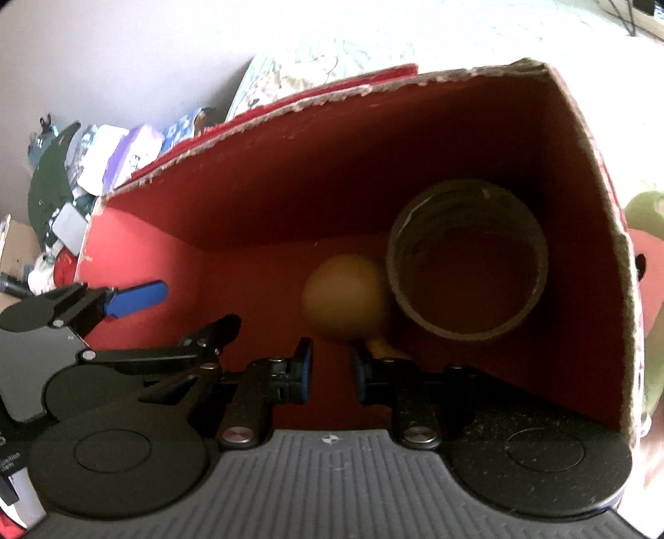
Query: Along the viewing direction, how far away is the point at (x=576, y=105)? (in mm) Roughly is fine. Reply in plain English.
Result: 60 mm or so.
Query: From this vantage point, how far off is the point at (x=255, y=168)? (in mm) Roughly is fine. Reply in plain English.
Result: It's about 146 mm away.
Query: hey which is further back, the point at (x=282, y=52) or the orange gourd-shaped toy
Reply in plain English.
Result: Looks like the point at (x=282, y=52).
